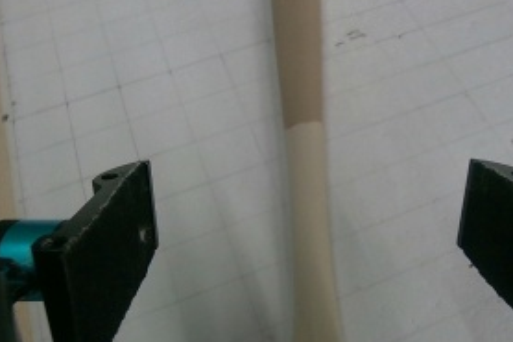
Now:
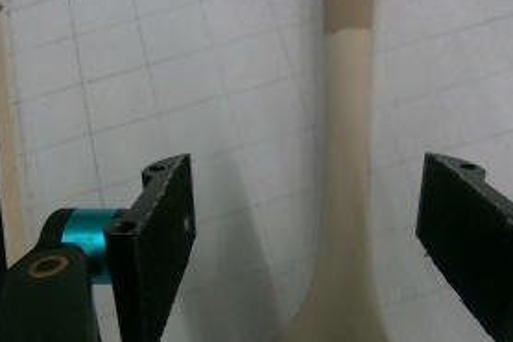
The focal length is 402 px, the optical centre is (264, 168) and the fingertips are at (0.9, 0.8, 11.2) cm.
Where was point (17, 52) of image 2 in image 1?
[21, 156]
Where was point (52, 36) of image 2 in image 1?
[53, 140]
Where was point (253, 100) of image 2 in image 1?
[232, 185]
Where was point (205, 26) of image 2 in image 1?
[187, 125]
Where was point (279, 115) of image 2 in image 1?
[254, 197]
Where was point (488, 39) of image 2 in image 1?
[420, 122]
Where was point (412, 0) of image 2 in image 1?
[356, 95]
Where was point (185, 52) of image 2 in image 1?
[171, 147]
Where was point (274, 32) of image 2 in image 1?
[245, 126]
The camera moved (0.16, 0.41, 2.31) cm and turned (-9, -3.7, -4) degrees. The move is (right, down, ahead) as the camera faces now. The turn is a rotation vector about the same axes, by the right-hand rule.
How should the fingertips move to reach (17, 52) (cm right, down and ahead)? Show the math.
Match in image 1: (21, 156)
Lens distortion: small
With the camera's turn undone = (21, 156) rotated by (9, 3.7, 4) degrees = (54, 78)
Parallax in x = 54 - 17 = 37 px
Pixels from centre = 54 - 264 = -210 px
Depth = (focal length * move right - pixels from centre * move ahead) / parallax = (402 * 0.16 - (-210) * 2.31) / 37 = (64.32 - (-485.1)) / 37 = 549.42 / 37 = 14.8 cm
Right of the camera = (x - centre x) * depth / focal length = (17 - 264) * 14.8 / 402 = -9.1 cm
Down from the camera = (y - centre y) * depth / focal length = (52 - 168) * 14.8 / 402 = -4.3 cm
Offset = (right, down, depth) - fingertips = (-9.1, -4.3, 14.8) - (0.9, 0.8, 11.2) = (-10.0, -5.1, 3.6) cm
Between the fingers? no
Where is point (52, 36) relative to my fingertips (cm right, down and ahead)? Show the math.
Match in image 1: (53, 140)
Lens distortion: small
With the camera's turn undone = (53, 140) rotated by (9, 3.7, 4) degrees = (85, 63)
Parallax in x = 85 - 52 = 33 px
Pixels from centre = 85 - 264 = -179 px
Depth = (focal length * move right - pixels from centre * move ahead) / parallax = (402 * 0.16 - (-179) * 2.31) / 33 = (64.32 - (-413.49)) / 33 = 477.81 / 33 = 14.5 cm
Right of the camera = (x - centre x) * depth / focal length = (52 - 264) * 14.5 / 402 = -7.6 cm
Down from the camera = (y - centre y) * depth / focal length = (36 - 168) * 14.5 / 402 = -4.8 cm
Offset = (right, down, depth) - fingertips = (-7.6, -4.8, 14.5) - (0.9, 0.8, 11.2) = (-8.5, -5.6, 3.3) cm
Between the fingers? no
